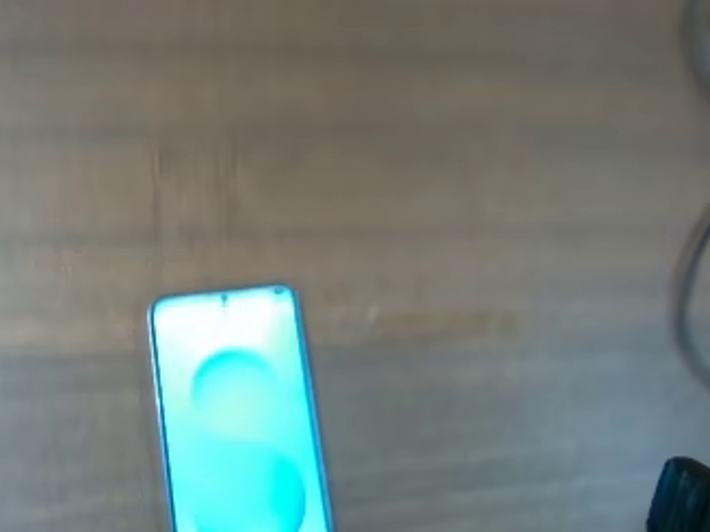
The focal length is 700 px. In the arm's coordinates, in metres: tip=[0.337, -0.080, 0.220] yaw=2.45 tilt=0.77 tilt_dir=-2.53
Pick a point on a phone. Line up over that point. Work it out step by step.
Phone: pixel (232, 373)
Spot straight below the gripper: (179, 463)
Offset right in the picture ≈ 0.022 m
Offset up in the picture ≈ 0.041 m
Picture right, in the arm's axes = (cos(yaw), sin(yaw)) = (cos(2.45), sin(2.45)) = (-0.770, 0.638)
Picture up, in the arm's axes = (-sin(yaw), cos(yaw)) = (-0.638, -0.770)
Move = offset right · picture right + offset up · picture up = 0.022 · (-0.770, 0.638) + 0.041 · (-0.638, -0.770) = (-0.043, -0.018) m
Target = tip + move = (0.337, -0.080) + (-0.043, -0.018) = (0.294, -0.098) m
Distance to move = √((-0.043)² + (-0.018)²) = 0.047 m
Lined up already (within 0.02 m)? 0.047 ≥ 0.02, so no
